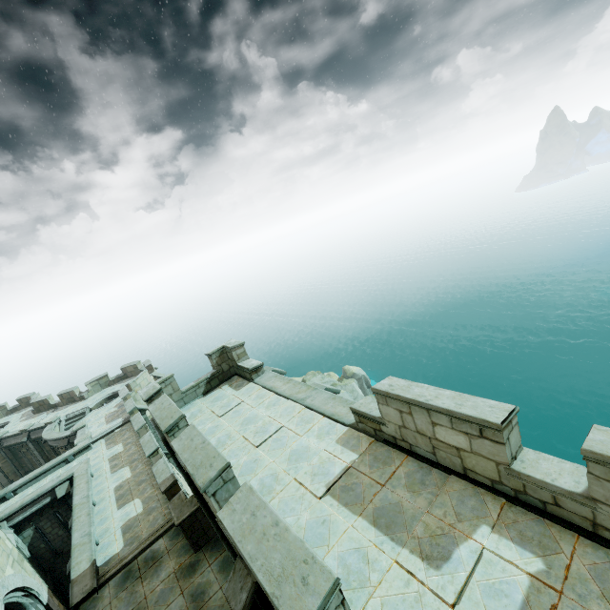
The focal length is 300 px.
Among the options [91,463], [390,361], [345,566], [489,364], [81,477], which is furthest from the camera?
[390,361]

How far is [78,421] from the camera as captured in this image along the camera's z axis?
29000mm

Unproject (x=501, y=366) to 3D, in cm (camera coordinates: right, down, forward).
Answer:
(3184, 995, 4934)

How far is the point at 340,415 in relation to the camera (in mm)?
7926

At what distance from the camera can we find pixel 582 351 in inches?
1953

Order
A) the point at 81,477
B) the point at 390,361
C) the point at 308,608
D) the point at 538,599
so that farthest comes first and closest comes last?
the point at 390,361 → the point at 81,477 → the point at 538,599 → the point at 308,608

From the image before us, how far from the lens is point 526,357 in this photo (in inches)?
2003

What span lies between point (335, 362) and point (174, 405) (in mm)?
63638

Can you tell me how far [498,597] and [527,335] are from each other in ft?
204

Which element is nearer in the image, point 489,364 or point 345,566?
point 345,566

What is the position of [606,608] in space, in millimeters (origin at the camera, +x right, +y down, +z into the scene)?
(3321, 3342, 3357)

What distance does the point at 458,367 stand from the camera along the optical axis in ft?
168

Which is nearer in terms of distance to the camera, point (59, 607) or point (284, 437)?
point (284, 437)

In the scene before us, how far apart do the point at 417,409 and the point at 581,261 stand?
336 feet

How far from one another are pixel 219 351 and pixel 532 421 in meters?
51.6

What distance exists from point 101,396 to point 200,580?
2719 centimetres

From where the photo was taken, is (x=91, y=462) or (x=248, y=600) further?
(x=91, y=462)

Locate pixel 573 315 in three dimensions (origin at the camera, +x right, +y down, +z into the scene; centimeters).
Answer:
(4844, 181, 5506)

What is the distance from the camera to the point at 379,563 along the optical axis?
4.48 meters

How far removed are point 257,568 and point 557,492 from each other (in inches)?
159

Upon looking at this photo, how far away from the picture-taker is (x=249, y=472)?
23.5ft

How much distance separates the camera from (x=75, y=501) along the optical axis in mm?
15727

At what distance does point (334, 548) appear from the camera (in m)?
4.91
